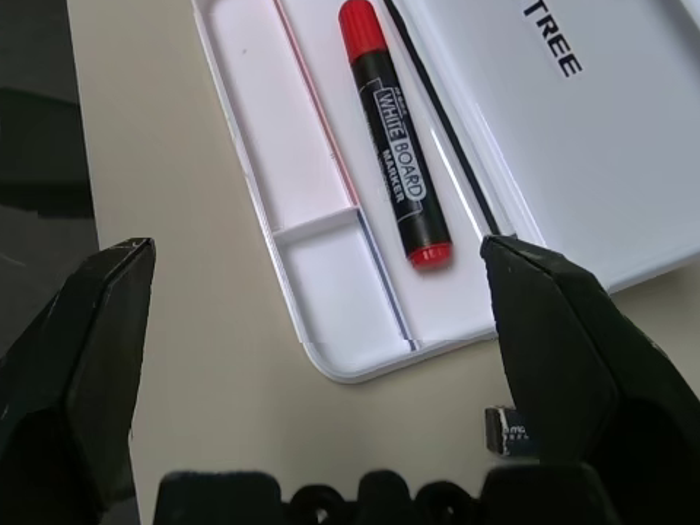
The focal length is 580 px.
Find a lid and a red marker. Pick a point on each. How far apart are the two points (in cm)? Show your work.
Lid: at (589, 72), depth ≈ 18.9 cm
Red marker: at (420, 219), depth ≈ 22.0 cm
Difference across the image ≈ 6.8 cm
Depth difference = 22.0 - 18.9 = 3.1 cm
Distance = sqrt(difference across the image^2 + depth difference^2) = sqrt(6.8^2 + 3.1^2) = 7.5 cm
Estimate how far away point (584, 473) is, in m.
0.061
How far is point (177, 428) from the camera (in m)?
0.215
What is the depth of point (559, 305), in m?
0.092
